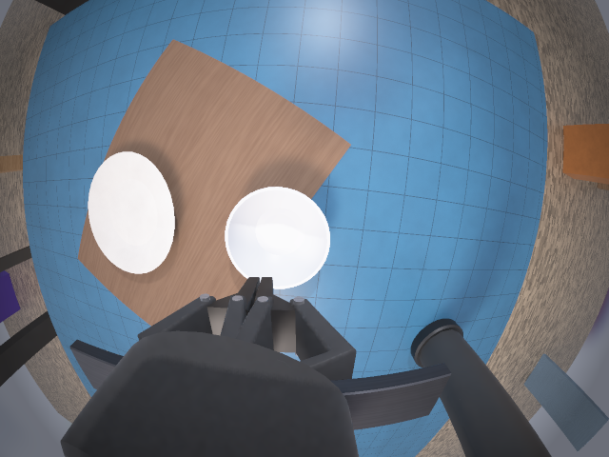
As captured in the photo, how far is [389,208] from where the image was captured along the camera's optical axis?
0.878 feet

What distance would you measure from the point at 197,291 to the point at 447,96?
41.5cm

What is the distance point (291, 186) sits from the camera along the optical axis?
10.24 inches

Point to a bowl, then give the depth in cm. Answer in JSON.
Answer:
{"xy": [278, 236], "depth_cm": 26.9}

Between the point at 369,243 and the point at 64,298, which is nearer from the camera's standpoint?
the point at 369,243

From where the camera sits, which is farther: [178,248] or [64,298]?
[64,298]

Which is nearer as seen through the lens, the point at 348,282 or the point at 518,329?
the point at 348,282

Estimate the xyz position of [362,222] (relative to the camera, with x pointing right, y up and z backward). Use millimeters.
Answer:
(67, 7, -271)

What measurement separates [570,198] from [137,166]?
7.460ft

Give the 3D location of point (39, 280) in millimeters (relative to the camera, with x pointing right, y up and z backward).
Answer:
(-615, -120, -298)

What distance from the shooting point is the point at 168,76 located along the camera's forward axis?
0.225 m

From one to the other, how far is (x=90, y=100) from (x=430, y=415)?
35.05 inches

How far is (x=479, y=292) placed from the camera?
0.298 meters

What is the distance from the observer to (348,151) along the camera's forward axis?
0.253 meters

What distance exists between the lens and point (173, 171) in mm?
254

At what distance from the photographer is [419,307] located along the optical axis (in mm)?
300

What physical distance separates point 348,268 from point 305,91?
8.33 inches

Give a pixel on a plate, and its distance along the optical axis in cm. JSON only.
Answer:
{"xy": [131, 212], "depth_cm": 26.1}

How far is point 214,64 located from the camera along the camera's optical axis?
0.736ft
